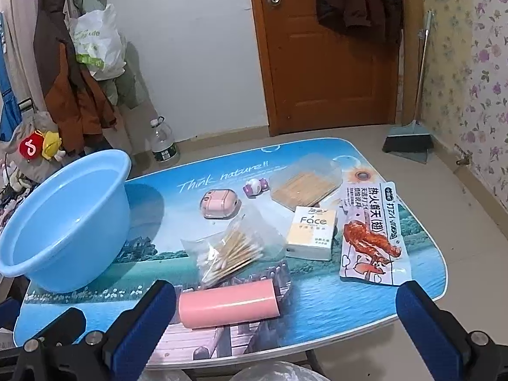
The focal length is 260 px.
Measured in 3D, the distance from the light blue basin at pixel (76, 242) to the small pink-white toy at pixel (255, 186) is 0.239 m.
To fit around the small pink case at pixel (219, 203), the fingers should spread 0.052 m.
Judging by eye, the small pink-white toy at pixel (255, 186) is 0.356 m from the camera.
Of the two, the light blue basin and the small pink case at pixel (219, 203), the farther is the small pink case.
